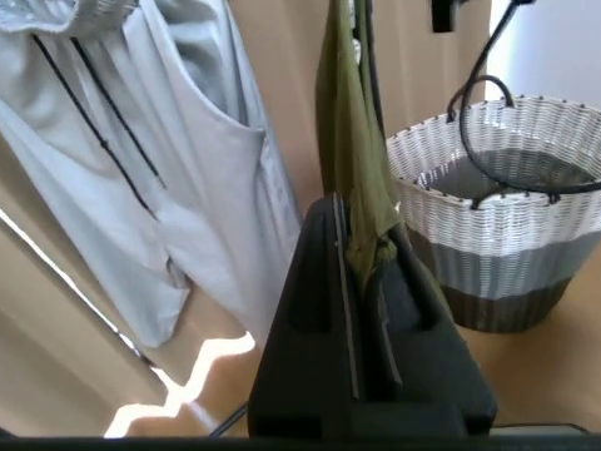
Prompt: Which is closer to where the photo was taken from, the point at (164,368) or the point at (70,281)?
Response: Of the point at (164,368) and the point at (70,281), the camera is closer to the point at (70,281).

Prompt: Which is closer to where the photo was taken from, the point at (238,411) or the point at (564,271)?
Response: Of the point at (238,411) and the point at (564,271), the camera is closer to the point at (564,271).

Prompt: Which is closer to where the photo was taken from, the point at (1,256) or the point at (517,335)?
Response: Of the point at (1,256) and the point at (517,335), the camera is closer to the point at (1,256).

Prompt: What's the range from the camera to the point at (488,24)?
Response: Judging by eye, the point at (488,24) is 1.181 meters from the camera.

